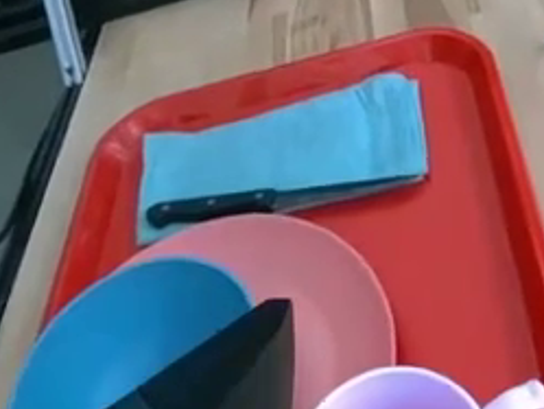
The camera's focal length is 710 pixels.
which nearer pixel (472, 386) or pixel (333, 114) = pixel (472, 386)
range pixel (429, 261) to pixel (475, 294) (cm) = 4.1
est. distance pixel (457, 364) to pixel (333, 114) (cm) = 25.0
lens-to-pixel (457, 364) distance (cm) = 40.3
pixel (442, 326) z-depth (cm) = 42.3
